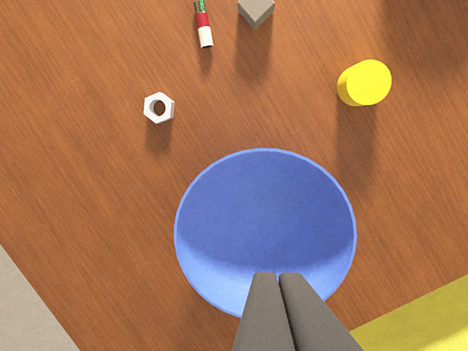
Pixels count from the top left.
**Question:** How far must the jaws travel forward to reach the level of the cylinder at x=364, y=83 (millimeters)?
**Answer:** 265 mm

**Question:** From the tips of the fingers, how far is it to the nut at x=150, y=107 (millimeters)?
**Answer:** 335 mm

**Question:** Is the battery at x=203, y=23 left or right of the gripper, and by how much (millimeters)?
**Answer:** left: 62 mm

**Question:** In this image, how far are the gripper's fingertips from the block at x=255, y=10 (millimeters)?
**Answer:** 327 mm

**Question:** how much to nudge the hand left or right for the cylinder at x=364, y=83
Use millimeters.
**Answer:** right: 116 mm

